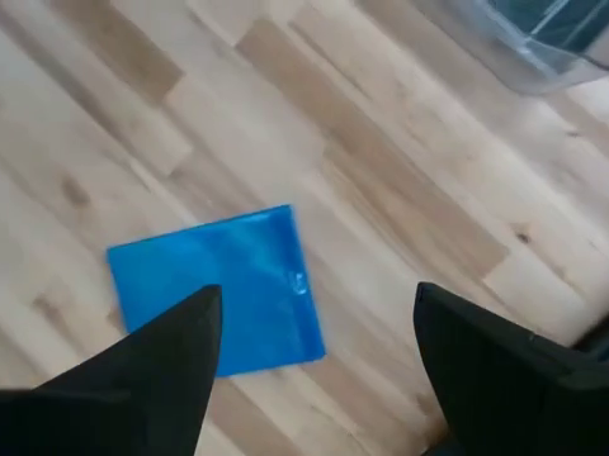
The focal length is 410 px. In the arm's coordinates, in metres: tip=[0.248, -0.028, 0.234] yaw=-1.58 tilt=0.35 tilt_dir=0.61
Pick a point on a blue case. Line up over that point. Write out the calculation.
Blue case: at (237, 253)
Spot straight below the gripper: (353, 231)
Error right in the image ≈ -0.098 m
Error up in the image ≈ -0.020 m
Image right, in the arm's axes = (cos(yaw), sin(yaw)) = (cos(-1.58), sin(-1.58)) = (-0.009, -1.000)
Image up, in the arm's axes = (-sin(yaw), cos(yaw)) = (1.000, -0.009)
Move = error right × image right + error up × image up = -0.098 × (-0.009, -1.000) + (-0.020) × (1.000, -0.009) = (-0.019, 0.098) m
New position = tip + move = (0.248, -0.028) + (-0.019, 0.098) = (0.229, 0.070) m
Length of the move = √((-0.019)² + 0.098²) = 0.100 m
Lined up before moving (within 0.02 m)? 0.100 ≥ 0.02, so no
